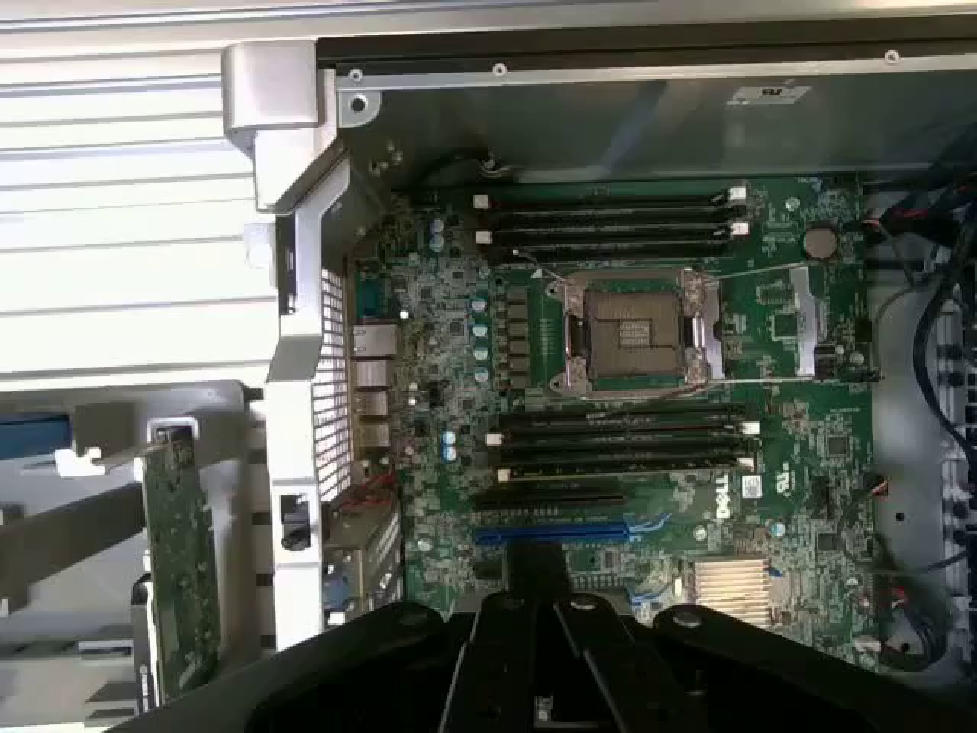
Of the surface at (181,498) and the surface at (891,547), the surface at (891,547) is lower.
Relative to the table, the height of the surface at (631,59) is 0.16 meters.
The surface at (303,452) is 0.17 meters above the table.
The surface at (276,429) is 0.17 meters above the table.
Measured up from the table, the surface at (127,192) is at 0.00 meters.
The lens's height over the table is 0.37 meters.
